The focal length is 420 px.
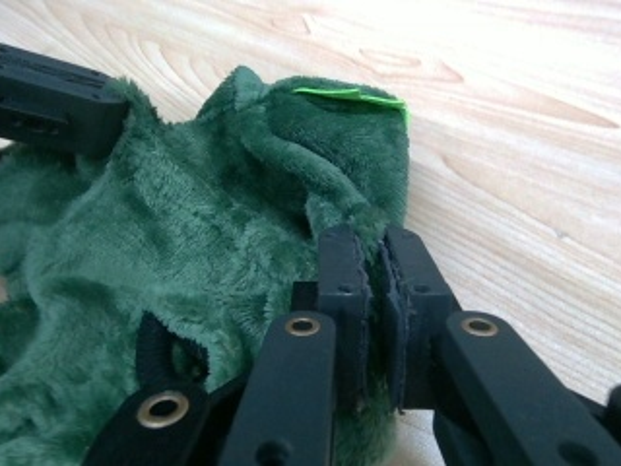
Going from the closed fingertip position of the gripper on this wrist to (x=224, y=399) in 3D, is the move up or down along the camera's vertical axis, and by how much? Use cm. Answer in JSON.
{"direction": "down", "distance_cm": 1.7}

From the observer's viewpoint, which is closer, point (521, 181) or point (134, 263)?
point (134, 263)

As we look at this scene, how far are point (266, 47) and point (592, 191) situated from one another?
0.190 metres

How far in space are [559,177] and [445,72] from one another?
81mm

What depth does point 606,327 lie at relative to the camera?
13.3cm

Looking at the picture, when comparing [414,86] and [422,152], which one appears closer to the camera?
[422,152]

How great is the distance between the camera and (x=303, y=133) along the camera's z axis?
0.131 meters

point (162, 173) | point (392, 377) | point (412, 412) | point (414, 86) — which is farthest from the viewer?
point (414, 86)

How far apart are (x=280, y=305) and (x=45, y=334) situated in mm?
80

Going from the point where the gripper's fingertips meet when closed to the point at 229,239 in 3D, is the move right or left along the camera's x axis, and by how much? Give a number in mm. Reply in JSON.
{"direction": "left", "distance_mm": 38}

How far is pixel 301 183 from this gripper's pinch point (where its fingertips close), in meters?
0.027

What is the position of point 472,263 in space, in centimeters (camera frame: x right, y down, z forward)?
(6.0, 1.1, 15.4)

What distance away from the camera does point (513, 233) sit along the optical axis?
0.514 feet

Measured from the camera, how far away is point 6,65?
0.138m

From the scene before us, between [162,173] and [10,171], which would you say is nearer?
[162,173]

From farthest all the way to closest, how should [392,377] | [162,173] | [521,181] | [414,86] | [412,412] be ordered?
[414,86] > [521,181] > [162,173] > [412,412] > [392,377]

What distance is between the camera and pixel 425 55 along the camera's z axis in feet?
0.725

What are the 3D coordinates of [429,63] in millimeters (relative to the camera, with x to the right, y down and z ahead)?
(63, -89, 217)

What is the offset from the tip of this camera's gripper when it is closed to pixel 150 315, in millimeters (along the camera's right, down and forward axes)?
(-62, 18, 17)

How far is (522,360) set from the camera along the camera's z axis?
60mm

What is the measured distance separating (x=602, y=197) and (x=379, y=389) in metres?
0.128

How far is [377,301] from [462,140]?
12.2 cm

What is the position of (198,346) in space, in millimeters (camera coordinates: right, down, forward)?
(-28, 29, 108)

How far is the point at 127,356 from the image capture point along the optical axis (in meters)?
0.125

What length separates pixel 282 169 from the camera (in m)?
0.123

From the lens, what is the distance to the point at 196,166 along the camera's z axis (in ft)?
0.505
